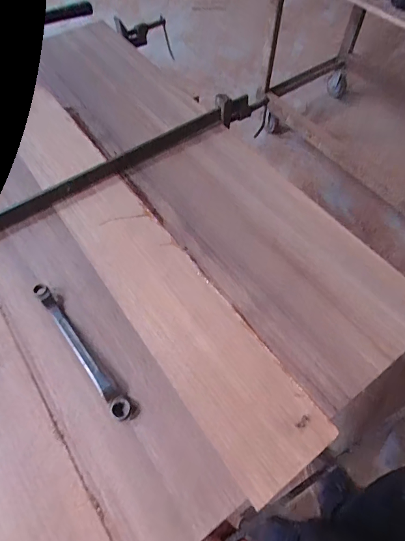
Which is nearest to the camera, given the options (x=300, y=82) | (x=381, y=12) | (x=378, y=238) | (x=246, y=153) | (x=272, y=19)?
(x=246, y=153)

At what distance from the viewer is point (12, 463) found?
0.367 m

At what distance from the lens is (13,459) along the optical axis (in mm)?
370

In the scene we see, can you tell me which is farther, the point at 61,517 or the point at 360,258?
the point at 360,258

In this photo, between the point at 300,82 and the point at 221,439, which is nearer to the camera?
the point at 221,439

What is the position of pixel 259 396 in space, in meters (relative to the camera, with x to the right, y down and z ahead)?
(0.062, 0.137, 0.395)

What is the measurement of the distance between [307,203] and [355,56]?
159.8 cm

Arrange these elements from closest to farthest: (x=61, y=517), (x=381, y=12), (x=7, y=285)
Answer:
(x=61, y=517), (x=7, y=285), (x=381, y=12)

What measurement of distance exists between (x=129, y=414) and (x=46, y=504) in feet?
0.357

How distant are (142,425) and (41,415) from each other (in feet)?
0.362

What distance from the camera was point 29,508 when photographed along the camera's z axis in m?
0.349

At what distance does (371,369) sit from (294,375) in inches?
3.41

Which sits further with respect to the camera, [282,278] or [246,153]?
[246,153]

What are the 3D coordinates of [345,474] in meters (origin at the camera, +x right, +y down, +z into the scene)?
(0.399, 0.569, 1.016)

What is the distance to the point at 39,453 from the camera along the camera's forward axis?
37.2cm

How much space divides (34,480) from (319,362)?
32.1 centimetres

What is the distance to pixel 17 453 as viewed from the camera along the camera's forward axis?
372 mm

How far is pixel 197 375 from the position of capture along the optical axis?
408mm

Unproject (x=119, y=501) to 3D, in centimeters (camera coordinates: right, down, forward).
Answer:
(-8.1, 22.4, 35.4)

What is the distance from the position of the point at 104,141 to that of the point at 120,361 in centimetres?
36.6

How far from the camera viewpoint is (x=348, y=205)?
1429 millimetres

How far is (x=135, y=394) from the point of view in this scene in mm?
400

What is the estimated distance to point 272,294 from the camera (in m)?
0.459
